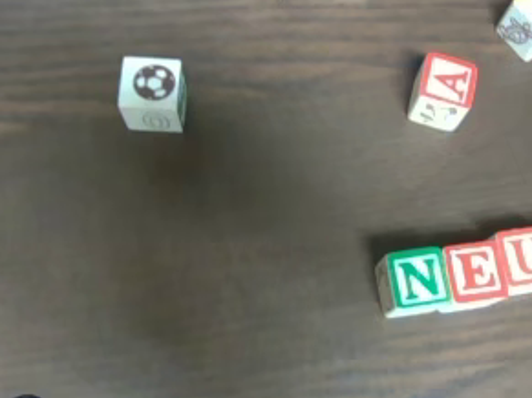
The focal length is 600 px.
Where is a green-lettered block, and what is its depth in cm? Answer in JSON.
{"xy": [408, 272], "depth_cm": 29.7}
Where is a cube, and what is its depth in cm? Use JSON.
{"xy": [152, 90], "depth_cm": 30.8}
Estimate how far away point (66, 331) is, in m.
0.298
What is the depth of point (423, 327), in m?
0.320
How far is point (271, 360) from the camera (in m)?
0.305
